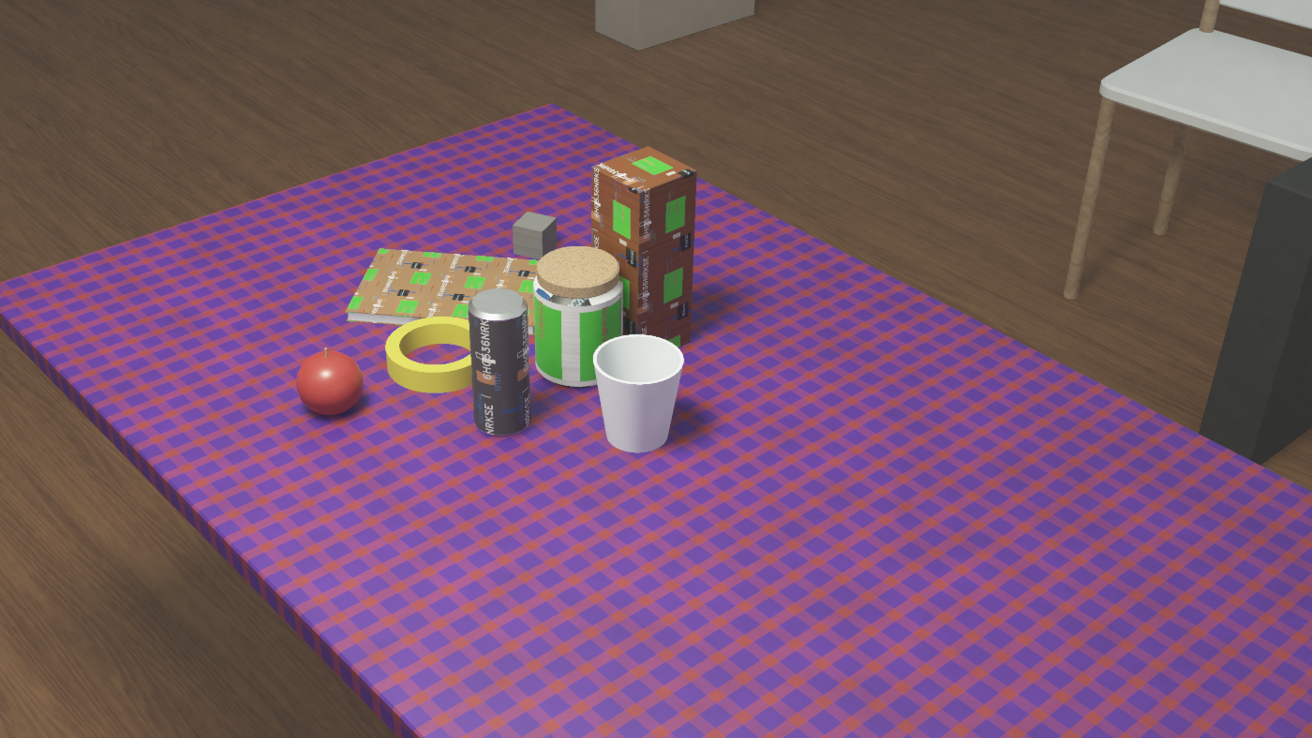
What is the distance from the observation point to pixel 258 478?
1.358m

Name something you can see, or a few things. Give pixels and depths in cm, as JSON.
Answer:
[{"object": "jar", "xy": [575, 312], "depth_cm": 143.2}]

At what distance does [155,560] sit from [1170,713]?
1.672 meters

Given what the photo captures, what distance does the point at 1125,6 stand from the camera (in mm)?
4486

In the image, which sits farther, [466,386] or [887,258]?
[887,258]

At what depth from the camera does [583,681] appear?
3.800 feet

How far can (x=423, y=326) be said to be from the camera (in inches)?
60.30

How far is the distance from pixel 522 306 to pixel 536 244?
34.1 cm

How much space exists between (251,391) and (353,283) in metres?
0.218

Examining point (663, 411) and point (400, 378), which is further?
point (400, 378)

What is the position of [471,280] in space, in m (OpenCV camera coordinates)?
(-0.198, -0.095, 1.632)

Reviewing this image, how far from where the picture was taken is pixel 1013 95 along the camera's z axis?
154.33 inches

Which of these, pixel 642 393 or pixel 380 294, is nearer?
pixel 642 393

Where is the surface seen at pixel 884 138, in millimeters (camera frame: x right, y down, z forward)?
(553, -560, 3685)

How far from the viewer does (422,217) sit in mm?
1774

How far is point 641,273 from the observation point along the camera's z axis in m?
1.462

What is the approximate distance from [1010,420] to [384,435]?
0.594 m

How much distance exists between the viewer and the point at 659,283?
148.6 centimetres
